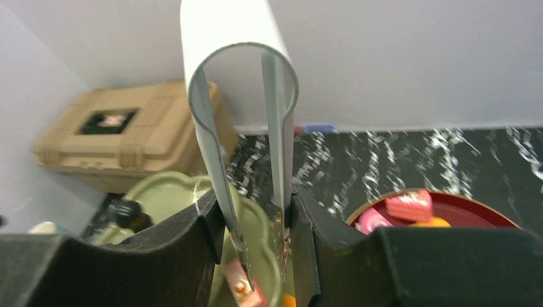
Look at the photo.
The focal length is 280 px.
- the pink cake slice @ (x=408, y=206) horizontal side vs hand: right
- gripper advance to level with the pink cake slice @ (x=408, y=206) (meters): 0.150
